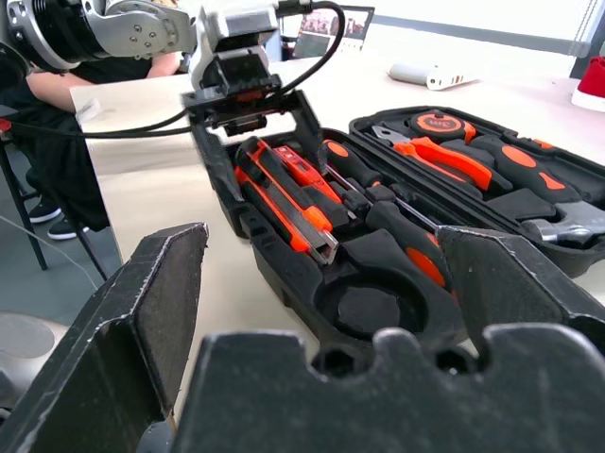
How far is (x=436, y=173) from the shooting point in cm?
29.4

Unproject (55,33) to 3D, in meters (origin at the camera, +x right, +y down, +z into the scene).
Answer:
(-0.190, -0.150, 0.286)

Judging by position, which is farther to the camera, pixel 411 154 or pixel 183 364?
pixel 411 154

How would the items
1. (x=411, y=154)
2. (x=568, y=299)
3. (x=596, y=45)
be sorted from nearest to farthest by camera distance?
(x=568, y=299), (x=411, y=154), (x=596, y=45)

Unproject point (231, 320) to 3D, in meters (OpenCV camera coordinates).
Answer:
(-0.039, 0.056, 0.216)

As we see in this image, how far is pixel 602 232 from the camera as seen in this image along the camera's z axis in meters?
0.24

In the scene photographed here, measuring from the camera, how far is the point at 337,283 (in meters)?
0.21

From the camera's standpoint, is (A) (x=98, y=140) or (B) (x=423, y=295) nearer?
(B) (x=423, y=295)

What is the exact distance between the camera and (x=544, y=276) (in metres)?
0.07

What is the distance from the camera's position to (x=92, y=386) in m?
0.06

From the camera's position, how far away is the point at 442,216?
10.20 inches

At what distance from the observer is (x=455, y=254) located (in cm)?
9.4

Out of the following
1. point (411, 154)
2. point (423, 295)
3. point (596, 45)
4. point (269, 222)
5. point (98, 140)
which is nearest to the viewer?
point (423, 295)

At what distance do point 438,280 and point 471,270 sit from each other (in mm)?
131

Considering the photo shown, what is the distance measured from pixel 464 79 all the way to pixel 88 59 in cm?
57.8

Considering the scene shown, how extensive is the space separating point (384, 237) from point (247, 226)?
87 mm

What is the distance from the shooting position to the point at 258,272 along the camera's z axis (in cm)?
24.8

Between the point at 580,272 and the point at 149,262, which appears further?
the point at 580,272

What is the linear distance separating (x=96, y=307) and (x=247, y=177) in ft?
0.75

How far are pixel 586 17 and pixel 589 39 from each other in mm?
38

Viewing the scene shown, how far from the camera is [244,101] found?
0.27m

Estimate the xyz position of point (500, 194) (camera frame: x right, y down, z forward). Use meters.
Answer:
(0.159, -0.024, 0.289)

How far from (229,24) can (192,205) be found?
151 mm
